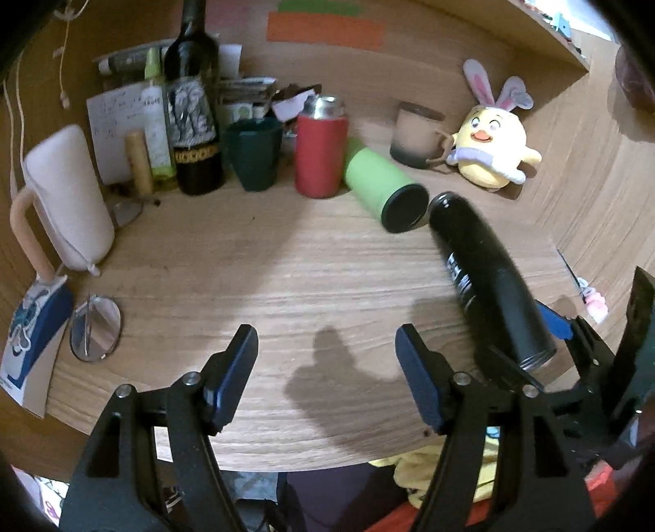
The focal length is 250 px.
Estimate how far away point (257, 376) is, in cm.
15.6
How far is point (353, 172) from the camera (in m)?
0.29
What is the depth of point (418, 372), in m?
0.08
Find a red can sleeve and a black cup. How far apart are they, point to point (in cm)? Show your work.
Red can sleeve: at (321, 152), depth ≈ 26.8 cm
Black cup: at (487, 274), depth ≈ 17.8 cm
Difference across the image ≈ 19.6 cm
Depth difference = 26.8 − 17.8 = 9.0 cm
Straight-line distance = √(difference across the image² + depth difference²) = √(19.6² + 9.0²) = 21.6 cm
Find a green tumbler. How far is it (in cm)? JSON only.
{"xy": [381, 192], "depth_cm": 25.2}
